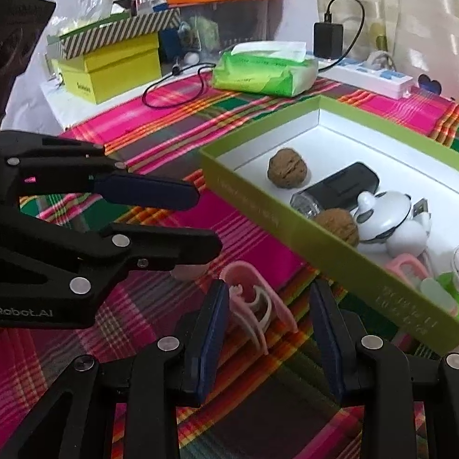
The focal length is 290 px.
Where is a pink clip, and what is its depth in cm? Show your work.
Location: (243, 281)
Edge pixels: (235, 319), (273, 289)
Size in pixels = sqrt((273 - 235)^2 + (319 - 289)^2) = 48 px
Actual size: about 2.4 cm
Distance from the camera = focal length * actual size / size in pixels = 290 * 2.4 / 48 = 14.5 cm
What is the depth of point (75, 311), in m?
0.072
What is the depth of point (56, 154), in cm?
12.8
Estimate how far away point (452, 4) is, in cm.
27.7
